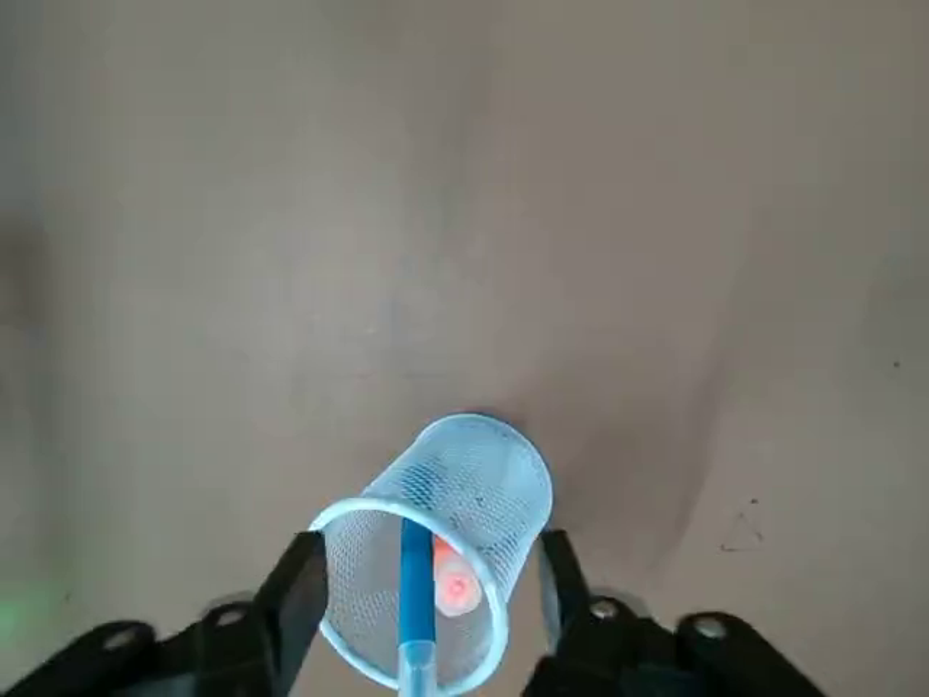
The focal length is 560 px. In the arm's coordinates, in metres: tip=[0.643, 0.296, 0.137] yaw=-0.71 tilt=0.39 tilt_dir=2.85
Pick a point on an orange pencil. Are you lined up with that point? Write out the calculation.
Orange pencil: at (457, 588)
Going straight down, the gripper lands at: (545, 392)
Gap right in the picture ~ -0.019 m
Gap up in the picture ~ -0.065 m
Picture right, in the arm's axes = (cos(yaw), sin(yaw)) = (cos(-0.71), sin(-0.71)) = (0.758, -0.652)
Picture up, in the arm's axes = (-sin(yaw), cos(yaw)) = (0.652, 0.758)
Move = gap right * picture right + gap up * picture up = -0.019 * (0.758, -0.652) + (-0.065) * (0.652, 0.758) = (-0.057, -0.037) m
New position = tip + move = (0.643, 0.296) + (-0.057, -0.037) = (0.586, 0.259) m
Distance to move = sqrt((-0.057)**2 + (-0.037)**2) = 0.068 m
Lined up (within 0.02 m)? 0.068 >= 0.02, so no
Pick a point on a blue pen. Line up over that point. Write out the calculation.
Blue pen: at (417, 583)
Going straight down, the gripper lands at: (545, 392)
Gap right in the picture ~ -0.031 m
Gap up in the picture ~ -0.056 m
Picture right, in the arm's axes = (cos(yaw), sin(yaw)) = (cos(-0.71), sin(-0.71)) = (0.758, -0.652)
Picture up, in the arm's axes = (-sin(yaw), cos(yaw)) = (0.652, 0.758)
Move = gap right * picture right + gap up * picture up = -0.031 * (0.758, -0.652) + (-0.056) * (0.652, 0.758) = (-0.060, -0.022) m
New position = tip + move = (0.643, 0.296) + (-0.060, -0.022) = (0.583, 0.274) m
Distance to move = sqrt((-0.060)**2 + (-0.022)**2) = 0.064 m
Lined up before the move (within 0.02 m)? 0.064 >= 0.02, so no
